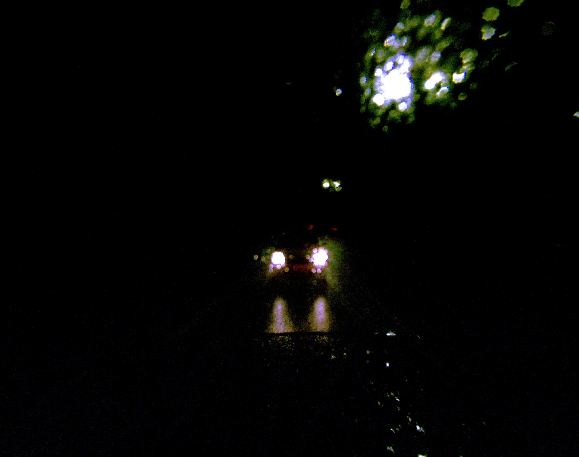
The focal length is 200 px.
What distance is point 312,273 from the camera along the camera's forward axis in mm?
5411

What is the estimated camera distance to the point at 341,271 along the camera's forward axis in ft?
24.6

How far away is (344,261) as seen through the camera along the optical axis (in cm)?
943

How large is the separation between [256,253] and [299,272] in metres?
8.24

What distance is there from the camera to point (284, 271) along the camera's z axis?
5584mm

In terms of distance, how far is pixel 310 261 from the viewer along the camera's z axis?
5.66 m

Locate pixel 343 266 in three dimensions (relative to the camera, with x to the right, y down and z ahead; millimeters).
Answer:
(2199, 1465, 8433)

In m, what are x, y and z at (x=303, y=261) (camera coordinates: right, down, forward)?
(0.36, 0.83, 5.48)

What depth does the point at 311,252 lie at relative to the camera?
599 cm

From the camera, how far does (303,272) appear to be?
17.6 feet

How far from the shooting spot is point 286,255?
5.98 m

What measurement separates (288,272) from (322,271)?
3.05ft

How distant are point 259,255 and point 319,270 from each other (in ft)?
24.4

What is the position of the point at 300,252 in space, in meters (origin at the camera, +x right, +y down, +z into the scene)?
(0.25, 0.56, 5.34)

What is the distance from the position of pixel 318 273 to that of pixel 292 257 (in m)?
0.81

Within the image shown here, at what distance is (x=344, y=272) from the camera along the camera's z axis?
23.7 ft
